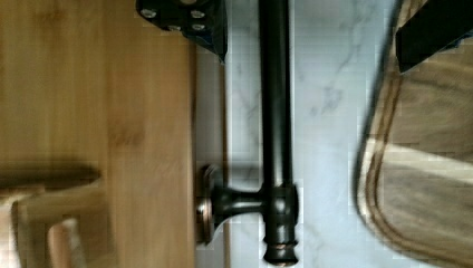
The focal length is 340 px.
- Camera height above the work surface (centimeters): 31.2
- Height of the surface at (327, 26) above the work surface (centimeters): 0.0
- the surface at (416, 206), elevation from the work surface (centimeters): 1.5
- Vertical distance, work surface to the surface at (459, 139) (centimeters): 1.6
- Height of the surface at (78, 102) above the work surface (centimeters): 12.2
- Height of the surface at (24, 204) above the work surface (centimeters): 17.8
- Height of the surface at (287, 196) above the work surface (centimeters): 7.9
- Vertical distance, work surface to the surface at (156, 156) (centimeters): 12.4
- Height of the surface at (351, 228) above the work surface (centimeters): 0.0
